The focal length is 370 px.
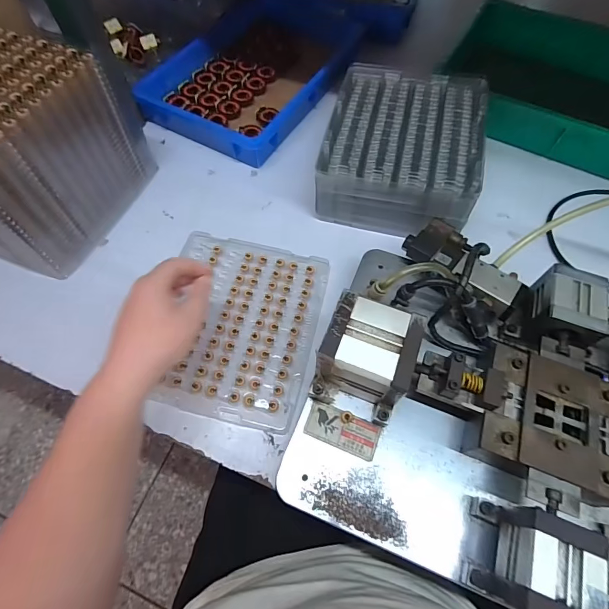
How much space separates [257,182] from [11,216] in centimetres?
32.1

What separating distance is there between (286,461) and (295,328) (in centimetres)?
15.5

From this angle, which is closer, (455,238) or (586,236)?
(455,238)

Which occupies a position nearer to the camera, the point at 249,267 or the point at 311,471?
the point at 311,471

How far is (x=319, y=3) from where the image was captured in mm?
731

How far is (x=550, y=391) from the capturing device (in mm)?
337

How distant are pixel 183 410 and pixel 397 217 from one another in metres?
0.366

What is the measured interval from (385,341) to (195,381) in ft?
0.739

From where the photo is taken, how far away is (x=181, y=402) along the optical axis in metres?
0.417

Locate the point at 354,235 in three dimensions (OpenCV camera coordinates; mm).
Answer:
(70, -100, 523)

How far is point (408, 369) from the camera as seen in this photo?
1.065 ft

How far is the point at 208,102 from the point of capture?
24.82 inches

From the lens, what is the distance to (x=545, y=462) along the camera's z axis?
0.314 meters

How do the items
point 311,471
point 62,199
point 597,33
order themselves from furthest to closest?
1. point 597,33
2. point 62,199
3. point 311,471

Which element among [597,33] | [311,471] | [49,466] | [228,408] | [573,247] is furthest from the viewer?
[597,33]

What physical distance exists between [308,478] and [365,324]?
153 millimetres

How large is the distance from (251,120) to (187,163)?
14.2 cm

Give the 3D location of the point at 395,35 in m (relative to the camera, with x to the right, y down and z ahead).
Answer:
(0.179, -0.534, 0.712)

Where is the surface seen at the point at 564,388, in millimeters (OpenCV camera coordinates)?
(233, 74, 335)

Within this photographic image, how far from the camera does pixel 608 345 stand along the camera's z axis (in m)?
0.408

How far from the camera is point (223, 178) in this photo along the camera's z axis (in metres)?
0.587

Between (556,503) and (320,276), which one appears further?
(320,276)

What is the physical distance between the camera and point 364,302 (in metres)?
0.352
